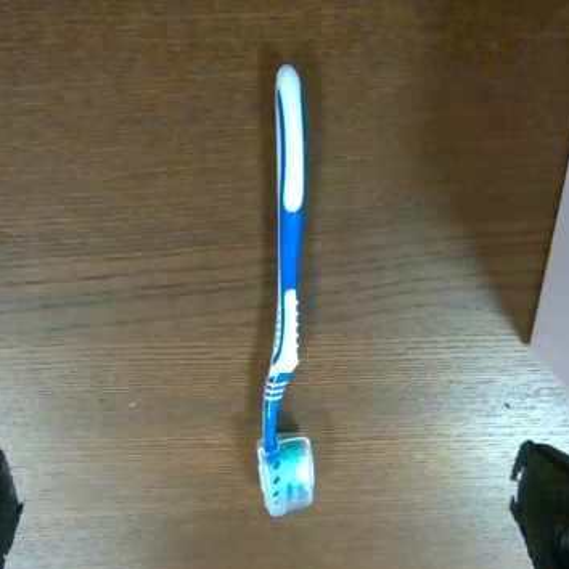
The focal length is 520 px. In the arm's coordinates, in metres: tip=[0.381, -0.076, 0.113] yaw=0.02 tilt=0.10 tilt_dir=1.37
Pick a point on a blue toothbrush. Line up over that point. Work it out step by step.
Blue toothbrush: at (282, 449)
Going straight down, the gripper lands at: (263, 267)
Gap right in the picture: about 0.009 m
Gap up in the picture: about -0.083 m
Picture right, in the arm's axes = (cos(yaw), sin(yaw)) = (cos(0.02), sin(0.02)) = (1.000, 0.020)
Picture up, in the arm's axes = (-sin(yaw), cos(yaw)) = (-0.020, 1.000)
Move = gap right * picture right + gap up * picture up = 0.009 * (1.000, 0.020) + (-0.083) * (-0.020, 1.000) = (0.011, -0.083) m
Goal = tip + move = (0.381, -0.076) + (0.011, -0.083) = (0.392, -0.159) m
Distance to move = sqrt(0.011^2 + (-0.083)^2) = 0.084 m
Lined up before moving (within 0.02 m)? 0.084 >= 0.02, so no
